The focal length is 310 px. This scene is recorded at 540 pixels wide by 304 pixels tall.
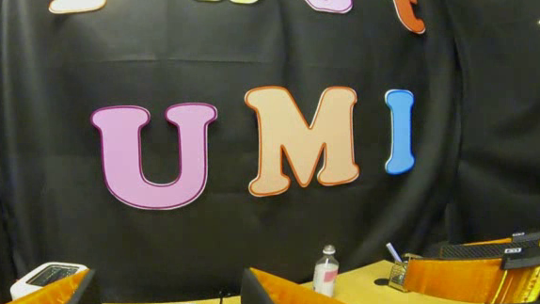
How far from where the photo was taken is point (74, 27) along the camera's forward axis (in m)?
0.616

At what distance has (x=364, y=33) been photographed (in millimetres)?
863

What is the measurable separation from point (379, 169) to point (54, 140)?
3.021 feet

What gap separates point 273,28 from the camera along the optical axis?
2.518 ft

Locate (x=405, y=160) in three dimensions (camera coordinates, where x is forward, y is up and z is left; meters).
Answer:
(0.918, -0.033, -0.448)

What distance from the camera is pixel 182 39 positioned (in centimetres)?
70.1

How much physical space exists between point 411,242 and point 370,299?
0.368 metres

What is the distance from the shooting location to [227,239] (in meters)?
0.751

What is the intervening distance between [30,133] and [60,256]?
1.297 ft

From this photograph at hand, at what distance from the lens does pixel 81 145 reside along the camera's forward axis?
0.636m

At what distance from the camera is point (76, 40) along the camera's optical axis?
620 mm

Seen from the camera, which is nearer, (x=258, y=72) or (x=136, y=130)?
(x=136, y=130)

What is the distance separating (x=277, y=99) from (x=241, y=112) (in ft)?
0.340

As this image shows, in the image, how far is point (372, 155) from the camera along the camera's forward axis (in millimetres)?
873

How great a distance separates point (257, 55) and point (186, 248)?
0.599 m

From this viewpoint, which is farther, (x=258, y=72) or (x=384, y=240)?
(x=384, y=240)

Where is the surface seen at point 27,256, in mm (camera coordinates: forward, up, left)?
(572, -342, 618)

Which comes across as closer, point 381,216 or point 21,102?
point 21,102

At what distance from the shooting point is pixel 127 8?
0.657 meters

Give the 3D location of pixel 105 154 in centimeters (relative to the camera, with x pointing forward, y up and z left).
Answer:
(65.5, -1.0, 39.6)

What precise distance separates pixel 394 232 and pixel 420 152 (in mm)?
305
